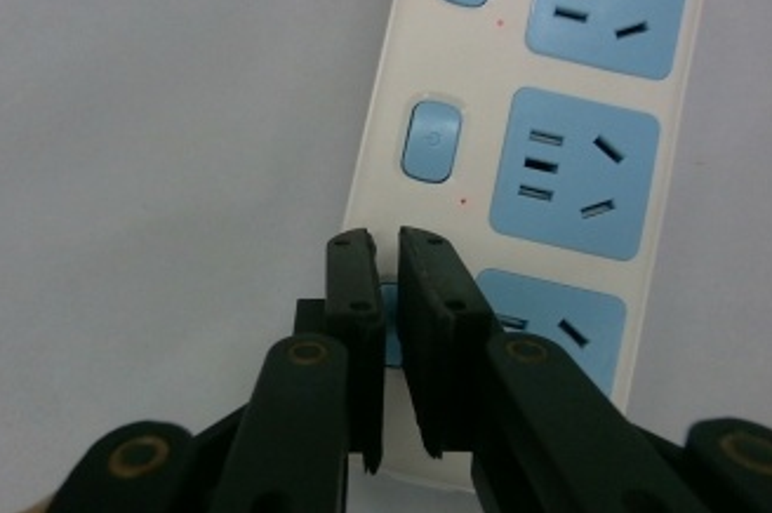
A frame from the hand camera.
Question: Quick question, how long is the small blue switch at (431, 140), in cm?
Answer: 1.8 cm

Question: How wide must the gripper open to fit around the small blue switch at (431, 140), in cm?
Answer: 1.1 cm

